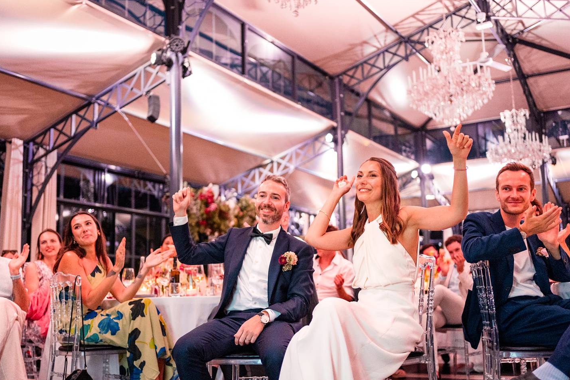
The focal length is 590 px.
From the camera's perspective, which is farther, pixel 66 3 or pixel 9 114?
pixel 9 114

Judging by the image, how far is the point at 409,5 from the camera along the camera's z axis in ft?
36.4

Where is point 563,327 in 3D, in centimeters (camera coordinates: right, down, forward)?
(134, 66, 283)

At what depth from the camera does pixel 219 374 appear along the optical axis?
3.88 meters

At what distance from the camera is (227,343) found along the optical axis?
3.08 m

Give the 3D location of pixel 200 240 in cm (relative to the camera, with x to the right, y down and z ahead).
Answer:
(-126, 75, 878)

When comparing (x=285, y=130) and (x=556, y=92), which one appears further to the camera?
(x=556, y=92)

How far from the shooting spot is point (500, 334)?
9.81 ft

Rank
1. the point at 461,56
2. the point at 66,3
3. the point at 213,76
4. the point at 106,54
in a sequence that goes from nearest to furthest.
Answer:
the point at 66,3, the point at 106,54, the point at 213,76, the point at 461,56

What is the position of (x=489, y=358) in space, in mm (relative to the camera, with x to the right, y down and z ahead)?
(1009, 831, 2909)

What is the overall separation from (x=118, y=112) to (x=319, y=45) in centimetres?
453

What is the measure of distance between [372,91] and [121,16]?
8.15 metres

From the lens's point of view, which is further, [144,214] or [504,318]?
[144,214]

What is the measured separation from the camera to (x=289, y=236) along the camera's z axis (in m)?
3.44

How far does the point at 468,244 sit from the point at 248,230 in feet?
4.10

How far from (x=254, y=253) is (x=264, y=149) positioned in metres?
9.48

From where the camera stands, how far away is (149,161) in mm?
11683

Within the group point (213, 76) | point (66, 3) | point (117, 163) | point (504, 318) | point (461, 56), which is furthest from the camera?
point (461, 56)

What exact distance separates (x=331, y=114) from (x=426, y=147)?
5.11 metres

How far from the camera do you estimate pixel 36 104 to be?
8981 millimetres

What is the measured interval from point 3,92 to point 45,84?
566 mm

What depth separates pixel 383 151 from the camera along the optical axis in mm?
15212

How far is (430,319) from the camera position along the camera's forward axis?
281 centimetres
